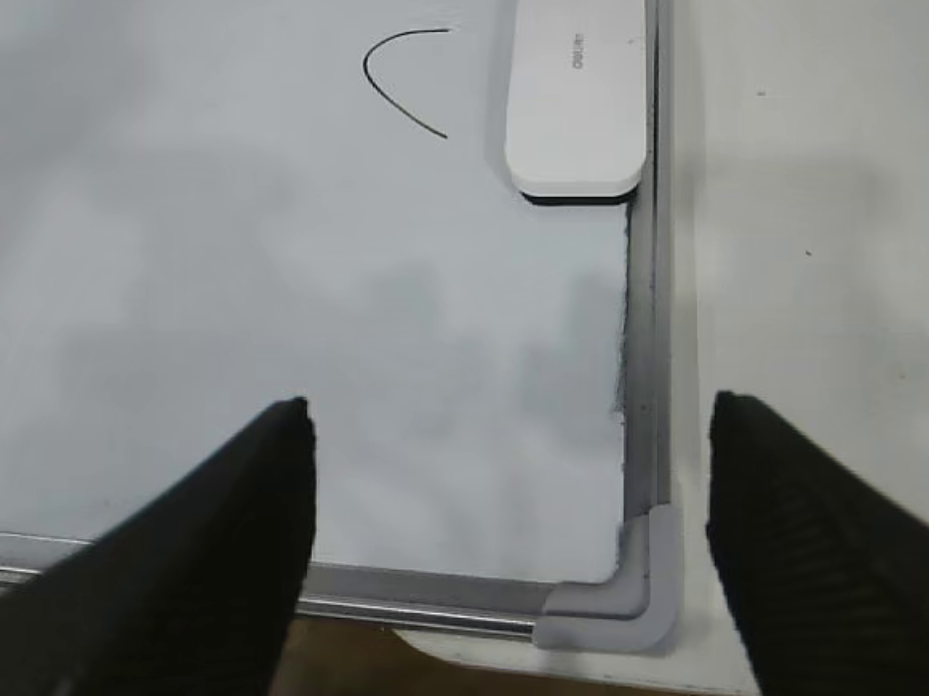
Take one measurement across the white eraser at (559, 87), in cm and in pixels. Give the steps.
Physical size ≈ 5.9 cm
Endpoints: (510, 87), (645, 87)
Size in pixels = 645 − 510 = 135 px
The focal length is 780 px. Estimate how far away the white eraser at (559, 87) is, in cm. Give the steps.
Distance = focal length × physical size ÷ size in pixels = 780 × 5.9 ÷ 135 = 34.1 cm
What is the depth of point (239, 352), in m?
0.33
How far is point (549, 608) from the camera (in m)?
0.26
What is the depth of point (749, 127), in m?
0.37
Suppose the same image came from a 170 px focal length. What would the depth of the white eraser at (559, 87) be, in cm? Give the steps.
Distance = focal length × physical size ÷ size in pixels = 170 × 5.9 ÷ 135 = 7.4 cm
